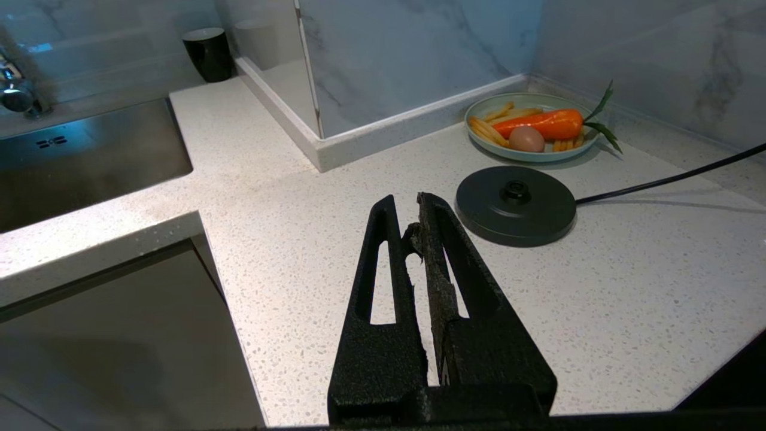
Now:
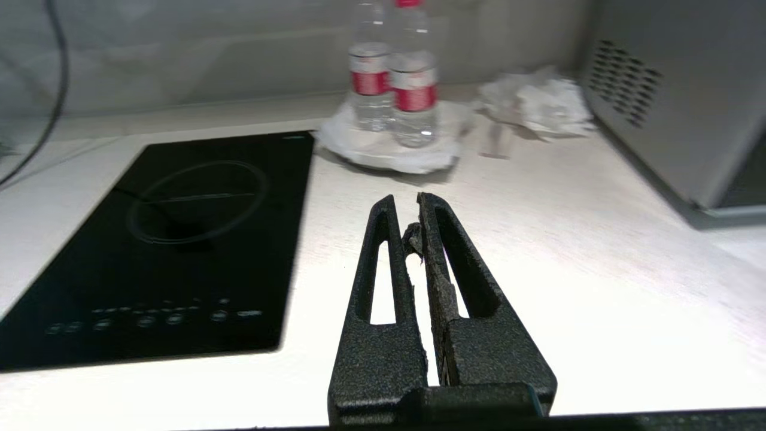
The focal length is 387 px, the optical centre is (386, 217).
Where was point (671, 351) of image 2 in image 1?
out of view
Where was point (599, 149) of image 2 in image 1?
out of view
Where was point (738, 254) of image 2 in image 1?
out of view
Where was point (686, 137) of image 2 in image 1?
out of view
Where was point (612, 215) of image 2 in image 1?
out of view
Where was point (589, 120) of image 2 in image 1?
out of view
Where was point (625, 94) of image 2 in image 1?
out of view
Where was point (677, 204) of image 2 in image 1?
out of view
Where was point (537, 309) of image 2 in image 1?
out of view
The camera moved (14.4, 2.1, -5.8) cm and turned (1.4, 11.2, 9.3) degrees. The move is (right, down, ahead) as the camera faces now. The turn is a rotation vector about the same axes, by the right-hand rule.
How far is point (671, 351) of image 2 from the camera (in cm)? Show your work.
In image 1: out of view, so can't triangulate
Depth ≈ 33.5 cm
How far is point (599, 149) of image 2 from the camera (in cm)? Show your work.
In image 1: out of view, so can't triangulate
Depth ≈ 57.0 cm
